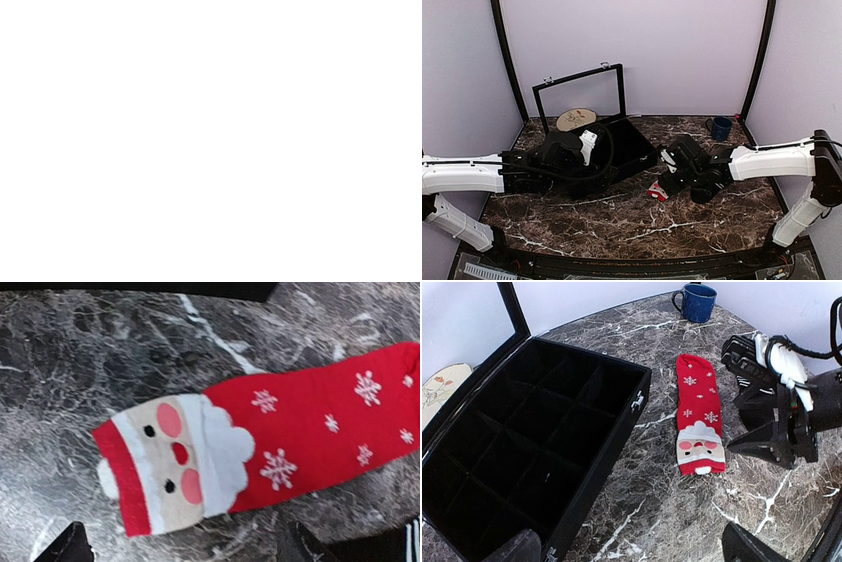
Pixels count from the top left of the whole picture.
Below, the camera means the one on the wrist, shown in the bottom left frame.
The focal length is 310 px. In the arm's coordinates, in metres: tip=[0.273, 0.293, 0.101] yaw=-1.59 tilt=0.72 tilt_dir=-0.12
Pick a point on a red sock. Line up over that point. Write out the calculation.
Red sock: pixel (283, 439)
Where the gripper would land: (173, 529)
Offset right in the image ≈ 0.064 m
Offset up in the image ≈ 0.051 m
Image right, in the arm's axes = (cos(yaw), sin(yaw)) = (cos(-1.59), sin(-1.59)) = (-0.019, -1.000)
Image up, in the arm's axes = (-sin(yaw), cos(yaw)) = (1.000, -0.019)
Move = offset right × image right + offset up × image up = 0.064 × (-0.019, -1.000) + 0.051 × (1.000, -0.019) = (0.050, -0.065) m
Target = tip + move = (0.273, 0.293) + (0.050, -0.065) = (0.323, 0.228) m
Distance to move = √(0.050² + (-0.065)²) = 0.082 m
Lined up before moving (within 0.02 m)? 0.082 ≥ 0.02, so no
